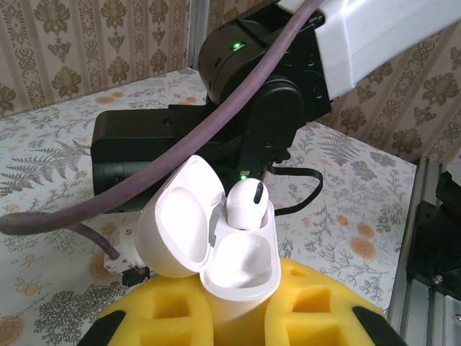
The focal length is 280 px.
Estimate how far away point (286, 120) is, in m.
0.157
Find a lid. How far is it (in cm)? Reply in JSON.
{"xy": [173, 225], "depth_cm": 7.2}
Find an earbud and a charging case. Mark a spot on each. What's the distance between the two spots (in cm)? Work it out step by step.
Earbud: at (247, 202), depth ≈ 9.7 cm
Charging case: at (184, 238), depth ≈ 7.3 cm
Difference in the image plane ≈ 1.9 cm
Depth difference = 9.7 - 7.3 = 2.4 cm
Total distance = √(difference in the image plane² + depth difference²) = √(1.9² + 2.4²) = 3.1 cm
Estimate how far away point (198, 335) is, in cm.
5.5
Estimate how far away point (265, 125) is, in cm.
15.5
